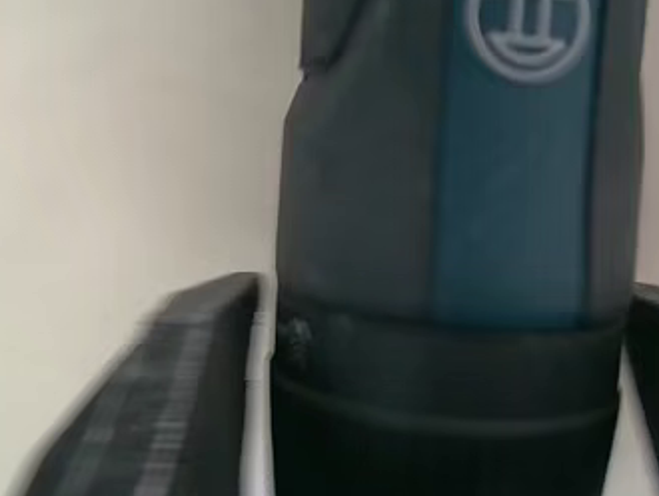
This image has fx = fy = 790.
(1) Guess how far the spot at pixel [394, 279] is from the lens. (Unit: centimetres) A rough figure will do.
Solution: It's about 8 cm away.
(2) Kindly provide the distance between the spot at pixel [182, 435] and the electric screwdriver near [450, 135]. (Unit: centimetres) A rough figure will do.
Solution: approx 3 cm
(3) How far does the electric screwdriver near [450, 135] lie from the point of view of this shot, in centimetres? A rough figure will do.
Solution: 7 cm.
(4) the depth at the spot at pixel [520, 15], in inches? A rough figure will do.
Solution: The camera is 3 in from the spot at pixel [520, 15].
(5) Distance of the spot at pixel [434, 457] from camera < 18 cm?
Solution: yes
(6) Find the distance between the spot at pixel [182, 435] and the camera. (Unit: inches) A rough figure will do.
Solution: Its depth is about 3 in.
